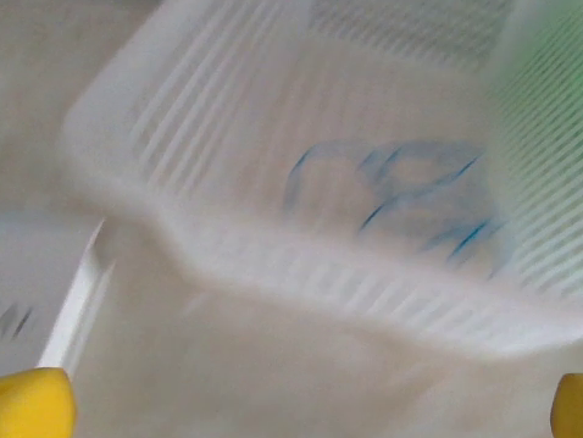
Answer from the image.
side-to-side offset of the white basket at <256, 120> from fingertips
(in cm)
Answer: left 3.9 cm
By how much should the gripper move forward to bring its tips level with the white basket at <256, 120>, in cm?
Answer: approximately 26.0 cm
